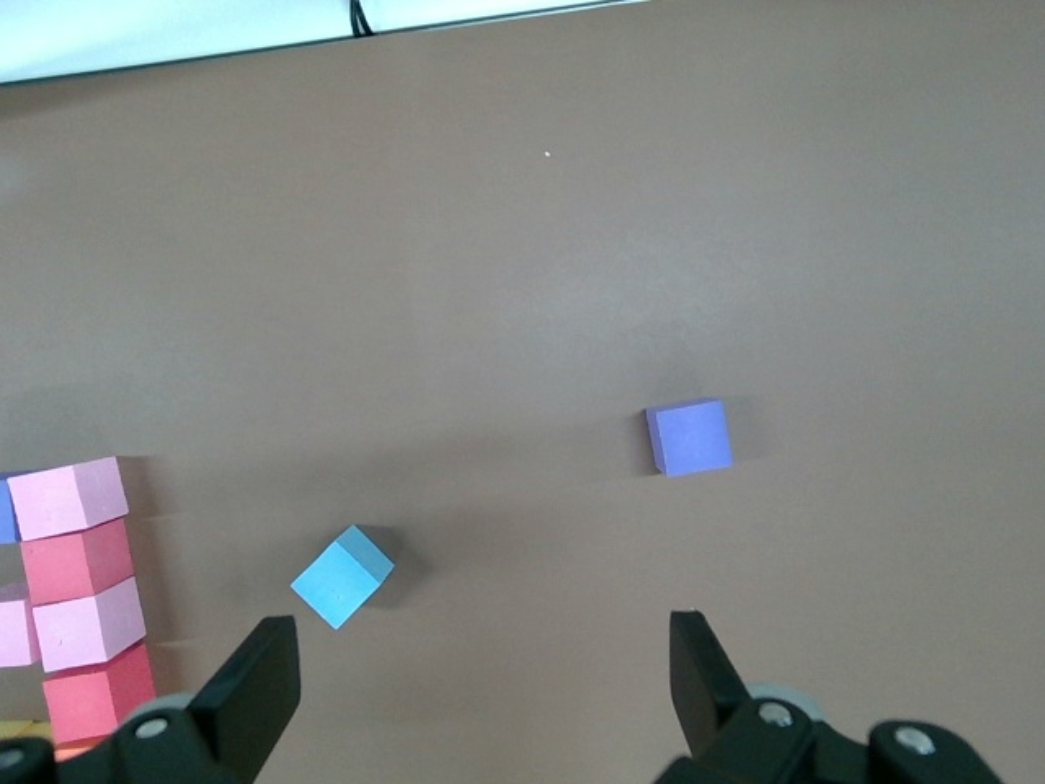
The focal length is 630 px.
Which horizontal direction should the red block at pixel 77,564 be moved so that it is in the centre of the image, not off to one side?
right

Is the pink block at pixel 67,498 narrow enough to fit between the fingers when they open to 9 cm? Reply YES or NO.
YES

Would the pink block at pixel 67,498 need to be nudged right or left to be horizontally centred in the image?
right

